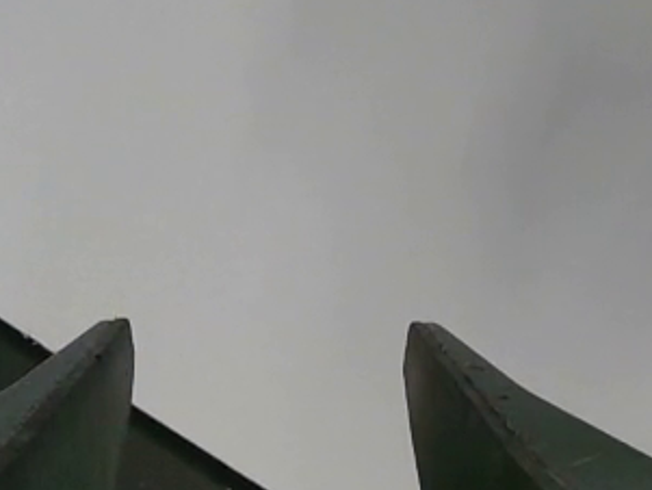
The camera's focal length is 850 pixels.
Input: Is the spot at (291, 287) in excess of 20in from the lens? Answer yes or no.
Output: No.
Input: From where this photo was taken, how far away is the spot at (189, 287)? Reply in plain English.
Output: Seen from the camera, the spot at (189, 287) lies at a depth of 366mm.
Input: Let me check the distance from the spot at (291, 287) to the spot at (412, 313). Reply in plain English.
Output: The 3D distance between the spot at (291, 287) and the spot at (412, 313) comes to 52mm.
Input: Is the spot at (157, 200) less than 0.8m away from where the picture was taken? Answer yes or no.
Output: Yes.
